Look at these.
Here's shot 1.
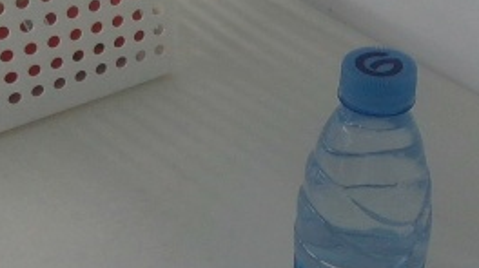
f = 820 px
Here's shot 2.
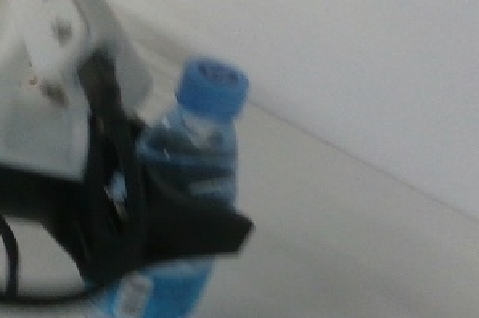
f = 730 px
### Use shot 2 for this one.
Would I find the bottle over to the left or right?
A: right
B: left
B

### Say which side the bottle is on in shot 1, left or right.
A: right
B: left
A

